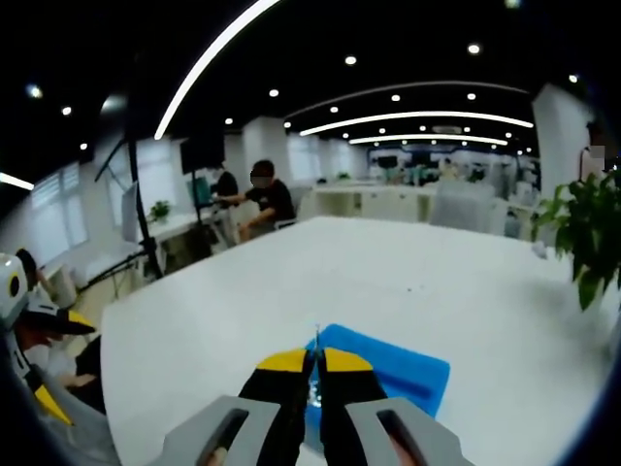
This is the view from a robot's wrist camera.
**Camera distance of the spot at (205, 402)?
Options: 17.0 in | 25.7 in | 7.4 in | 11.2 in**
7.4 in

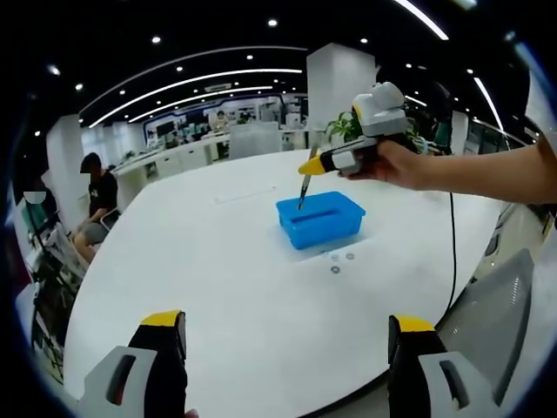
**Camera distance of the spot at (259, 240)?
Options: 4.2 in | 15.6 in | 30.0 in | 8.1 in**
15.6 in

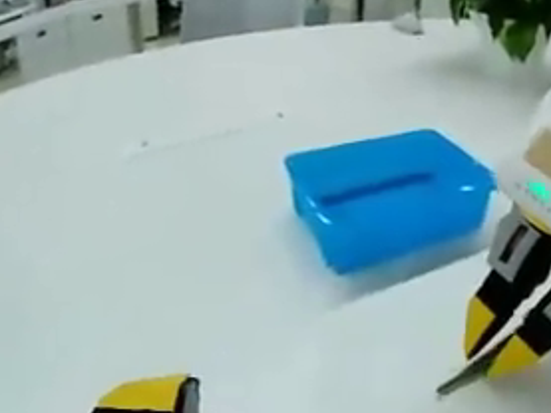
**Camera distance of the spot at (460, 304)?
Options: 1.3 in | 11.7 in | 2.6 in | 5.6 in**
11.7 in

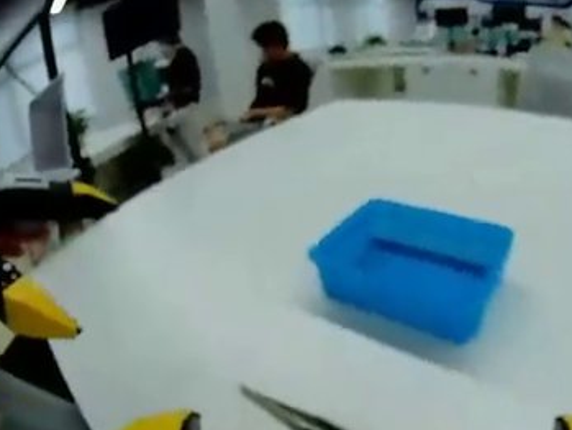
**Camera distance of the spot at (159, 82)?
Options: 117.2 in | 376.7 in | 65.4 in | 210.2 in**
65.4 in

